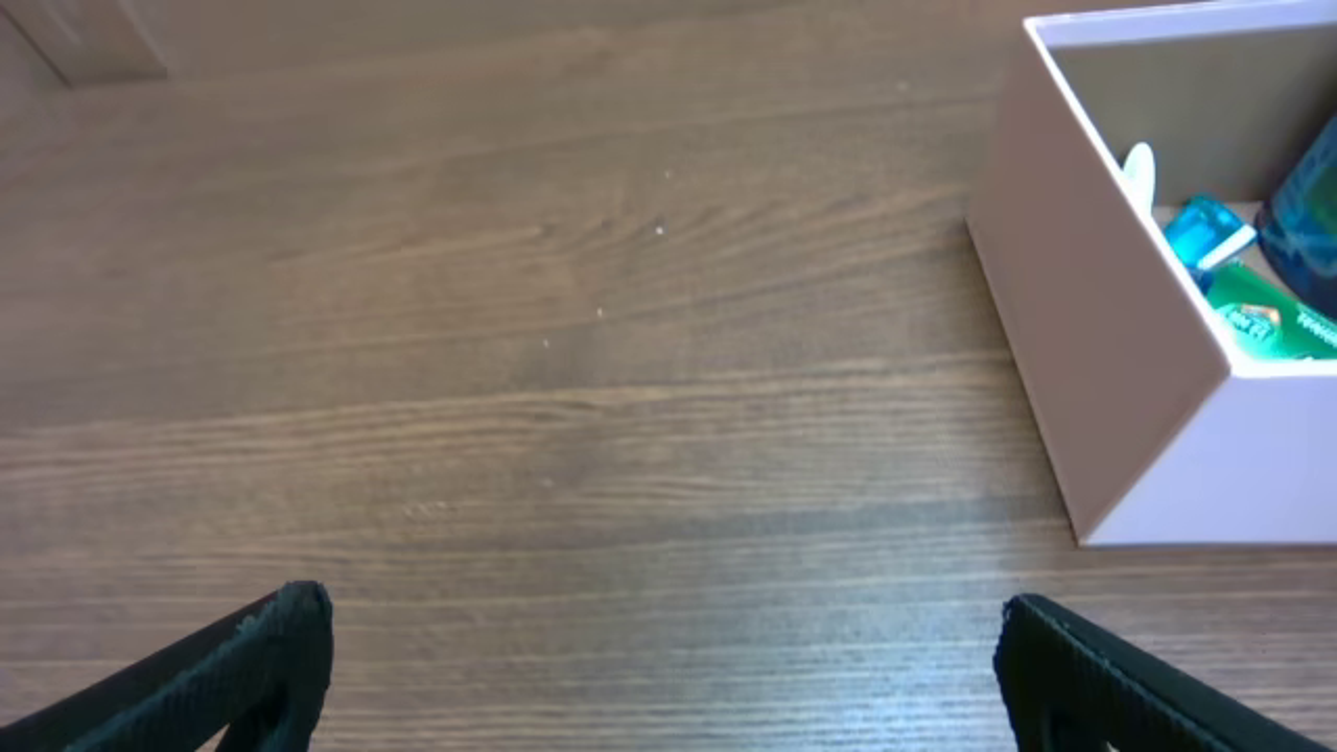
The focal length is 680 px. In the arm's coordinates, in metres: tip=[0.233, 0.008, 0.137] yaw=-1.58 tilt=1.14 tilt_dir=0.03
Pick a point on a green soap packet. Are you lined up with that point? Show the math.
Green soap packet: pixel (1283, 331)
Where the gripper would land if lowered vertically: below the image
Offset right in the image ~ 0.225 m
Offset up in the image ~ 0.144 m
Image right, in the arm's axes = (cos(yaw), sin(yaw)) = (cos(-1.58), sin(-1.58)) = (-0.009, -1.000)
Image up, in the arm's axes = (-sin(yaw), cos(yaw)) = (1.000, -0.009)
Move = offset right * image right + offset up * image up = 0.225 * (-0.009, -1.000) + 0.144 * (1.000, -0.009) = (0.142, -0.226) m
Goal = tip + move = (0.233, 0.008) + (0.142, -0.226) = (0.375, -0.218) m
Length of the move = sqrt(0.142**2 + (-0.226)**2) = 0.267 m
Lined up (within 0.02 m)? 0.267 >= 0.02, so no
